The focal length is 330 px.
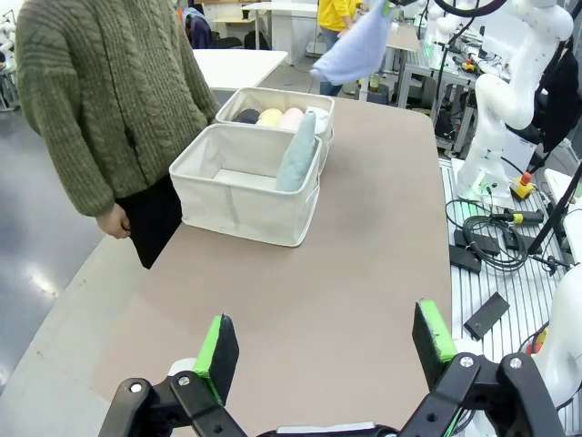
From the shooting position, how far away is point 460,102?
2.670 metres

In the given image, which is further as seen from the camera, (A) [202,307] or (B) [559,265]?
(B) [559,265]

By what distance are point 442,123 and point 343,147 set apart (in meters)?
2.218

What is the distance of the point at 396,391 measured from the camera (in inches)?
18.23

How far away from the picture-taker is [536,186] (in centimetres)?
229.7

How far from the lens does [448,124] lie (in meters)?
2.652

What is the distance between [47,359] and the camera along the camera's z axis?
4.106 feet

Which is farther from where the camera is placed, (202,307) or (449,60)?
(449,60)

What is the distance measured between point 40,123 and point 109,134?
0.162m

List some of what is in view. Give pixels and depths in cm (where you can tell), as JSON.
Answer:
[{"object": "pale teal cone towel", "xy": [297, 153], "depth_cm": 66.2}, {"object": "pink roll", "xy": [291, 119]}]

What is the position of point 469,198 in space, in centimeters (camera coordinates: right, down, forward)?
(61.5, -7.9, 101.0)

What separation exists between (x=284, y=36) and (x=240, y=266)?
4130 mm

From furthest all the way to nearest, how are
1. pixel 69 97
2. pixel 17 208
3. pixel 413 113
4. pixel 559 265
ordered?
pixel 17 208 → pixel 413 113 → pixel 559 265 → pixel 69 97

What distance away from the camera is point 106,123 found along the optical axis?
0.592 m

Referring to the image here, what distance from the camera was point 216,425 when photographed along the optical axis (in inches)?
2.92

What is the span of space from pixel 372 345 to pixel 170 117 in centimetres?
64.7

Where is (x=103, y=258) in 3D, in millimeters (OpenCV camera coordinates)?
(-1106, 214, 1732)

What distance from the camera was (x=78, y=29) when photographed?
0.459 metres
